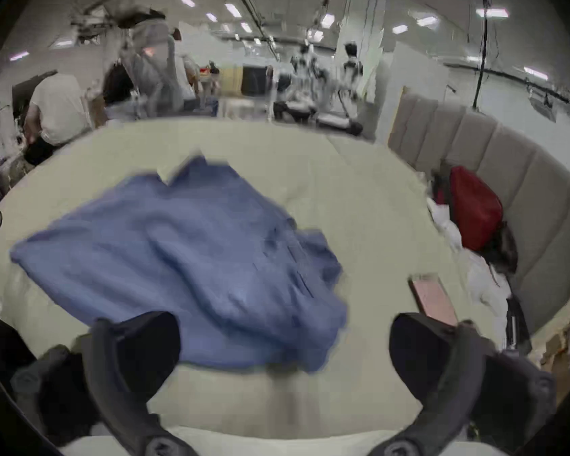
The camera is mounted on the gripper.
Need depth of the spot at (x=342, y=218) from the camera. Roughly is fine. Answer: 370 mm
Find the depth of the shirt at (x=180, y=258). Roughly is fine. Answer: 226 mm
what depth is the spot at (x=408, y=115) at
Roughly is fine. Answer: 718 mm
